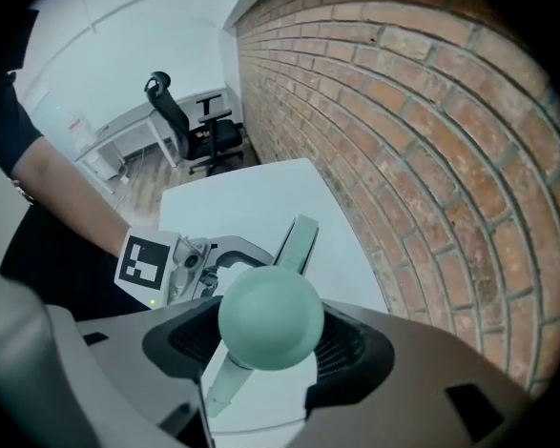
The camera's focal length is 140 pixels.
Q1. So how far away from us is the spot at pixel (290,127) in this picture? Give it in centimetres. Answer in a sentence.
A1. The depth of the spot at pixel (290,127) is 63.3 centimetres.

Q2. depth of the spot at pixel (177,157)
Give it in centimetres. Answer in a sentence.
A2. From the viewpoint of this photo, the spot at pixel (177,157) is 165.7 centimetres away.

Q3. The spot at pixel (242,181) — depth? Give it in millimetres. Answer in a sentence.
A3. Seen from the camera, the spot at pixel (242,181) lies at a depth of 487 millimetres.

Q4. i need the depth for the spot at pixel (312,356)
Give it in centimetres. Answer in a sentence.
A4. From the viewpoint of this photo, the spot at pixel (312,356) is 26.9 centimetres away.

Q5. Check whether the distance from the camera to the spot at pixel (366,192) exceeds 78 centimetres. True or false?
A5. False

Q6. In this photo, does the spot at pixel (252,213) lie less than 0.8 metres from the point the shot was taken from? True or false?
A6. True

